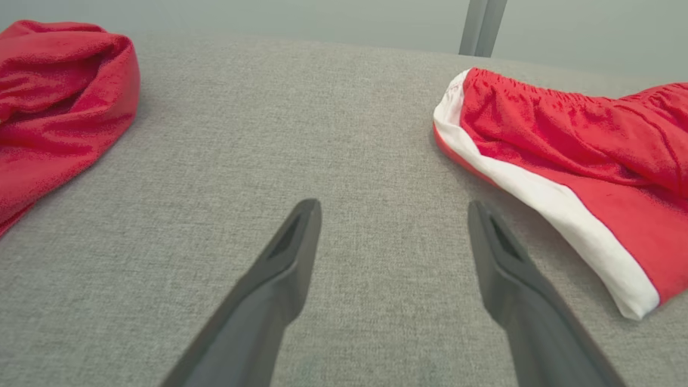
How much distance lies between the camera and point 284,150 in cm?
23.8

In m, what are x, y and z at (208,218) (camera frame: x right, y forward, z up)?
(-0.069, 0.198, -0.013)

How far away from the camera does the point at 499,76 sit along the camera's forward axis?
9.22 inches

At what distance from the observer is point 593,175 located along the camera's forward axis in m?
0.19

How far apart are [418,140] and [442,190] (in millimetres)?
50

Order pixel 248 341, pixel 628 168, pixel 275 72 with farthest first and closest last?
pixel 275 72 → pixel 628 168 → pixel 248 341

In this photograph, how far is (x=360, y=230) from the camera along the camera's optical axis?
0.19 m

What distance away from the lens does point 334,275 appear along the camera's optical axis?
174 millimetres

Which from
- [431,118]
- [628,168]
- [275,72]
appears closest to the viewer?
[628,168]

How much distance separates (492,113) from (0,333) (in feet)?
0.87

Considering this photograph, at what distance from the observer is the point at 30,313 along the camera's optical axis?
164mm

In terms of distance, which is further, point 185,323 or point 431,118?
point 431,118

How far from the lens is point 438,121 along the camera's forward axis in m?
0.23

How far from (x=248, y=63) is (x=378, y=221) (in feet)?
0.71

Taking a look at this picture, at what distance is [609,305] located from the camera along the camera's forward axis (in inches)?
6.37

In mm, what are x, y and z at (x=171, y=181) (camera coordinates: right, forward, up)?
(-97, 218, 7)

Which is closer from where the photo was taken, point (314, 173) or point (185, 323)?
point (185, 323)

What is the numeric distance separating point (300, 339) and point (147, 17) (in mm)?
750

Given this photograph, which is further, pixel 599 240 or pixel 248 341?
pixel 599 240

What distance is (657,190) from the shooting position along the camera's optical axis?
19.2 centimetres

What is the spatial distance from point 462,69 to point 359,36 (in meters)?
0.39

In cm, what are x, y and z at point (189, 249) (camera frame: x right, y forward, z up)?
(-7.4, 18.5, -2.7)

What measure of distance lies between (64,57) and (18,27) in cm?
7.9
